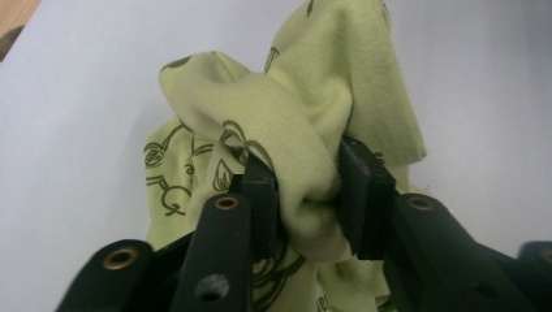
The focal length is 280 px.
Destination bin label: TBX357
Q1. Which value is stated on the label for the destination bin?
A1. TBX357

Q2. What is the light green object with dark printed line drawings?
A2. It is a crumpled piece of cloth, possibly a garment.

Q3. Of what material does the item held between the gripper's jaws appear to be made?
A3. Soft woven or knitted fabric

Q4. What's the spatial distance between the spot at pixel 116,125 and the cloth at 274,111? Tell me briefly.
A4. approx 18.6cm

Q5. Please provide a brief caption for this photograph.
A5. Robotic gripper pinching a patterned item

